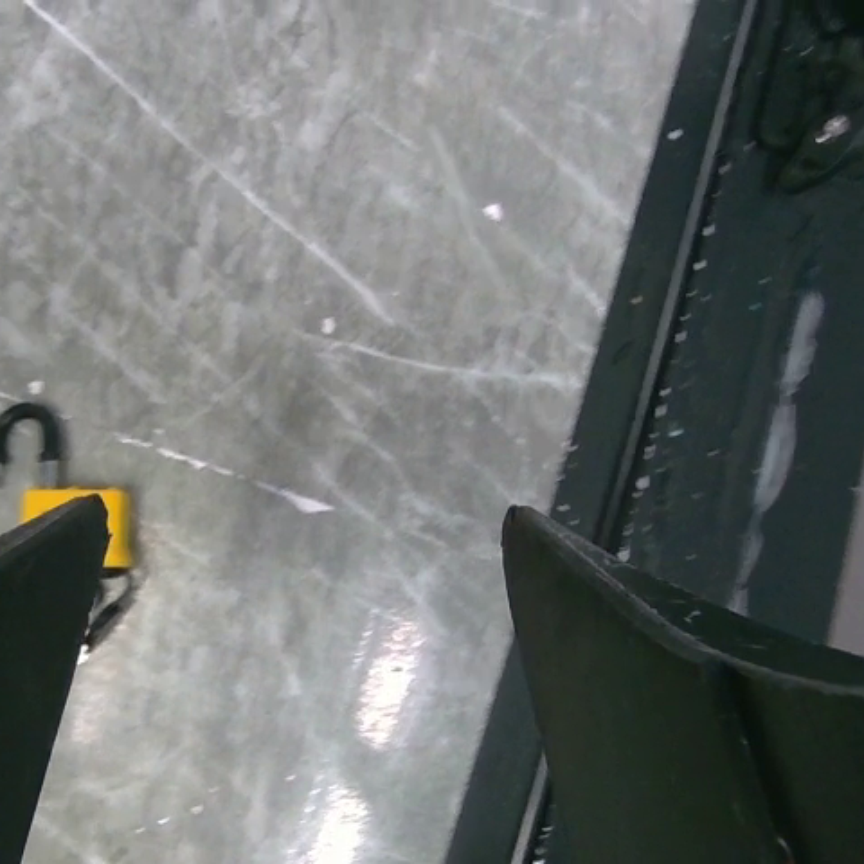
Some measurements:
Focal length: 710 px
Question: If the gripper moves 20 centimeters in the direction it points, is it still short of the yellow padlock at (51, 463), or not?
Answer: No

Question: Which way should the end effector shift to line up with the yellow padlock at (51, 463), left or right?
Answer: left

